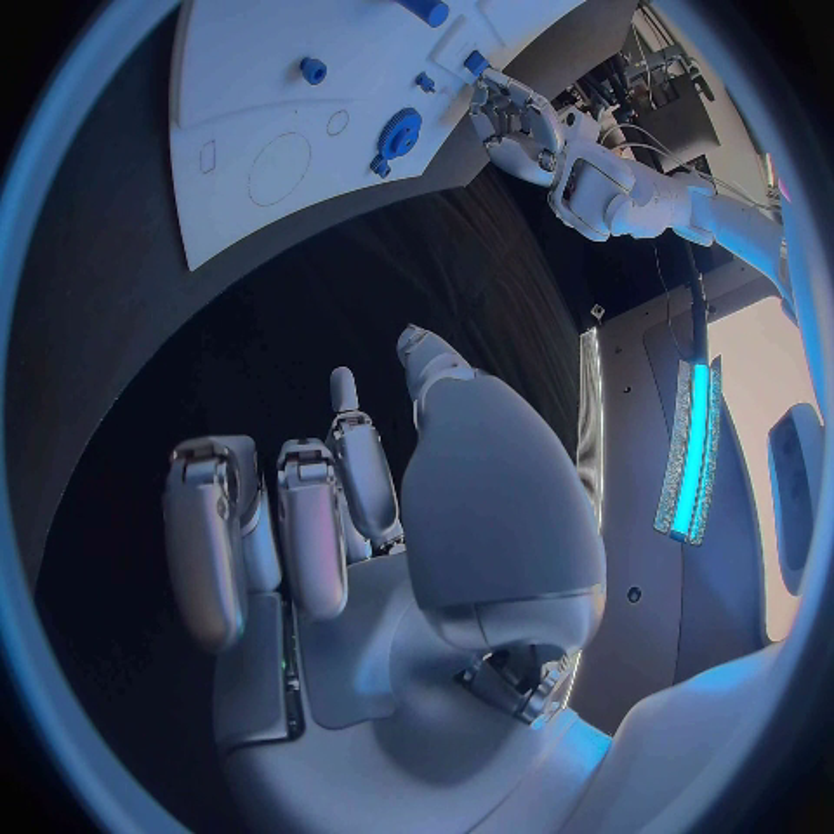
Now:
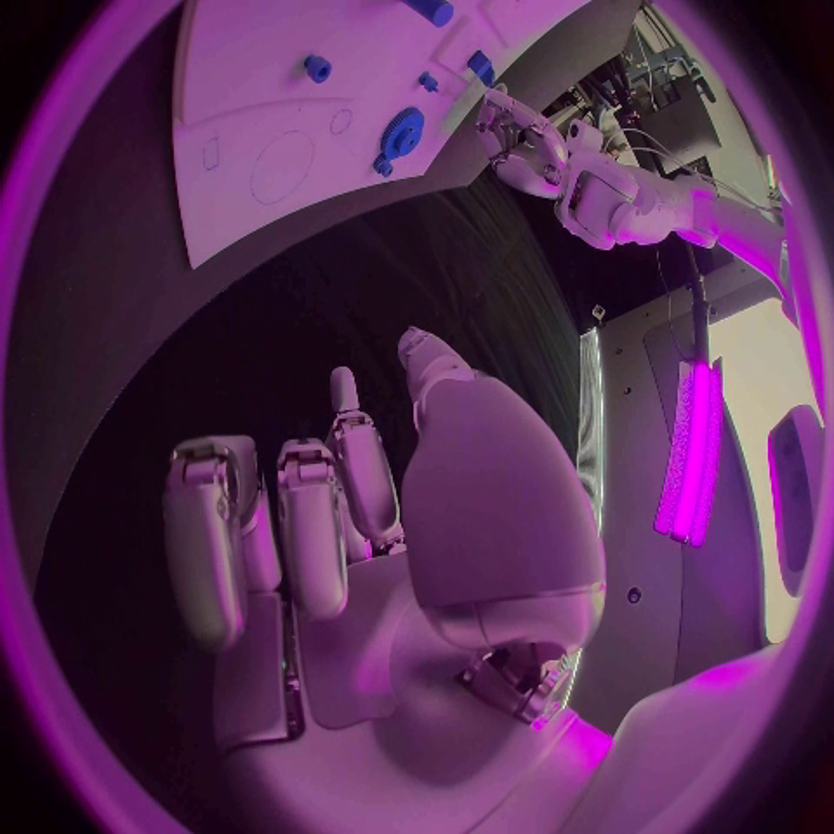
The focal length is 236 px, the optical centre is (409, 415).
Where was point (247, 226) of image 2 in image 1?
[245, 228]
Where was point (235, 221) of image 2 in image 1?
[233, 223]
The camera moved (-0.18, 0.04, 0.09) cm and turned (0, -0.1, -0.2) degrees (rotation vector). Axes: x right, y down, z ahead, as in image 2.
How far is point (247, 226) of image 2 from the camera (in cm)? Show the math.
In image 1: (245, 228)
Lens distortion: too large to triangulate
Estimated depth: about 16.3 cm
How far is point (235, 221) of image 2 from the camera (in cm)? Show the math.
In image 1: (233, 223)
Lens distortion: too large to triangulate
Estimated depth: about 14.6 cm
